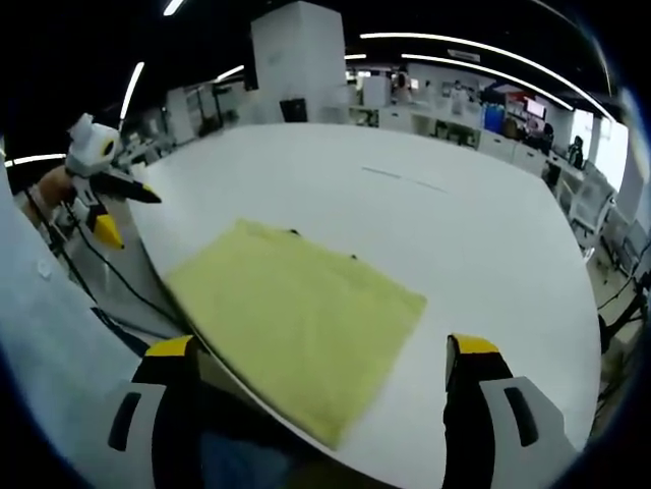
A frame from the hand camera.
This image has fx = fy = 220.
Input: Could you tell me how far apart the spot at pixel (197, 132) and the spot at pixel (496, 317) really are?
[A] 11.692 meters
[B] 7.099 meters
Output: B
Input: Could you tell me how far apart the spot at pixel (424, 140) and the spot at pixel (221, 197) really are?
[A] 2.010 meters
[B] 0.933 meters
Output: B
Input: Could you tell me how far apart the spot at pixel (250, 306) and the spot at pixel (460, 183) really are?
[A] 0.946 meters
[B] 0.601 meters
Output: B
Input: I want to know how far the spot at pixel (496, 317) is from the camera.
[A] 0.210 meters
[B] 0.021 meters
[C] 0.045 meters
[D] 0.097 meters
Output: A
